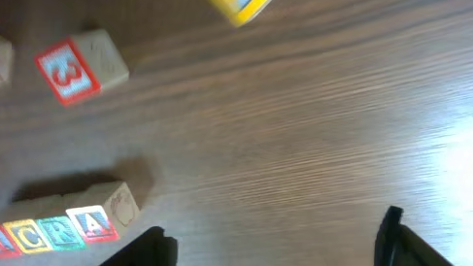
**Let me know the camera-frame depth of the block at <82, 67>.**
Its depth is about 166 mm.

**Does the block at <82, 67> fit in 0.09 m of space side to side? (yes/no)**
Yes.

